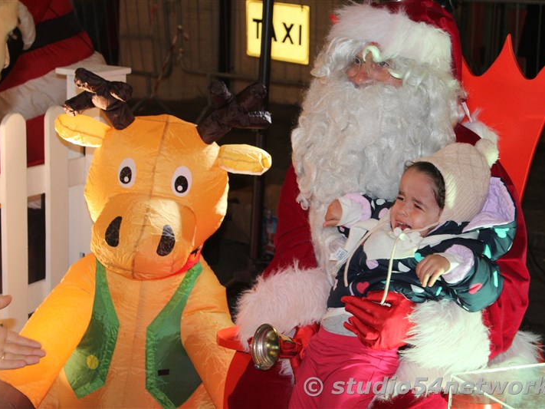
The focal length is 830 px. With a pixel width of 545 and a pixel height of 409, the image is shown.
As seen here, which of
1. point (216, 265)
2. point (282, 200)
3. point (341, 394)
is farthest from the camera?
point (216, 265)

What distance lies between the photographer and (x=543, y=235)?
183 inches

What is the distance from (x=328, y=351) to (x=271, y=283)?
32 cm

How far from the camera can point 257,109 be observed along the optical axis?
2601 mm

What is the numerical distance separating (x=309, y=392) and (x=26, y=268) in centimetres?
143

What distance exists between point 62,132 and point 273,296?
0.92 metres

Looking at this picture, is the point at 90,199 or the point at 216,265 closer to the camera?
the point at 90,199

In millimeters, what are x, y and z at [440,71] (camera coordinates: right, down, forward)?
(459, -362, 2249)

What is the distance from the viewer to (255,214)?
3.80 metres

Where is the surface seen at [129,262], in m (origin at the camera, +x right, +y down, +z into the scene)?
(-0.41, 0.16, 2.34)

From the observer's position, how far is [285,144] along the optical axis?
20.5 ft

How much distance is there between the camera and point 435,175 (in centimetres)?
193

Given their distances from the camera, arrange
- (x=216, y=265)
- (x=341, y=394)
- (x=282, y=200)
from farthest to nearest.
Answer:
(x=216, y=265)
(x=282, y=200)
(x=341, y=394)

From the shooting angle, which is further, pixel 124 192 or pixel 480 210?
pixel 124 192

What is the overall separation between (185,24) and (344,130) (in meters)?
4.72

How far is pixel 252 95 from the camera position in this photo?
7.99 ft

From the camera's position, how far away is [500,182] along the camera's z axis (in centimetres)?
205

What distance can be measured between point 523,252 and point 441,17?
0.69 m

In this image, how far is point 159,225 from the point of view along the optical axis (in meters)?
2.37

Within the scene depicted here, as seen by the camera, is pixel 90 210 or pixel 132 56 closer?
pixel 90 210

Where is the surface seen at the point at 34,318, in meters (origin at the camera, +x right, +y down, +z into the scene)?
(-0.72, 0.34, 2.51)

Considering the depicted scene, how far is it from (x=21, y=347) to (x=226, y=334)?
1.77 feet

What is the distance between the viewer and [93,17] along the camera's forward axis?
22.3 ft
